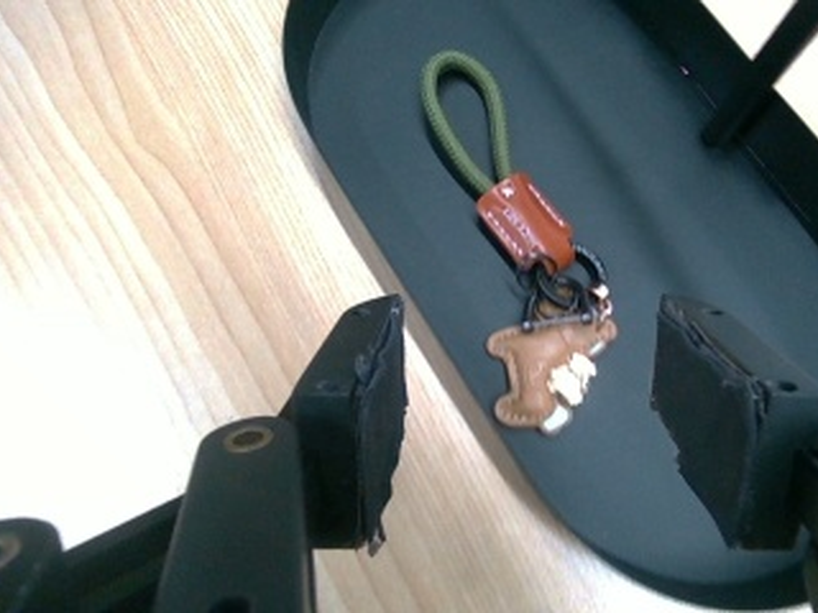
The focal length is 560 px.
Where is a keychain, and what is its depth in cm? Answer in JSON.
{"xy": [548, 348], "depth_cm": 20.4}
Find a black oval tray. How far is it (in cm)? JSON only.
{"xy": [745, 228], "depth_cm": 22.1}
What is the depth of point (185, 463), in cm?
19.8
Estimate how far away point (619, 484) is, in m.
0.198
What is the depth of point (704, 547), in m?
0.193
